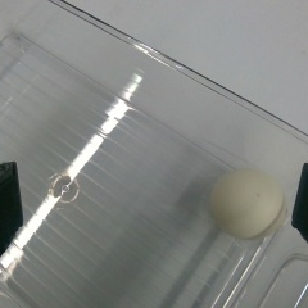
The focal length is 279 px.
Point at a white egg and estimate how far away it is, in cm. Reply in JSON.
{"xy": [248, 203], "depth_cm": 15.1}
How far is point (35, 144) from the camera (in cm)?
20.2
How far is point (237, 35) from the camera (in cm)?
20.8
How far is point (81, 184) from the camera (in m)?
0.191
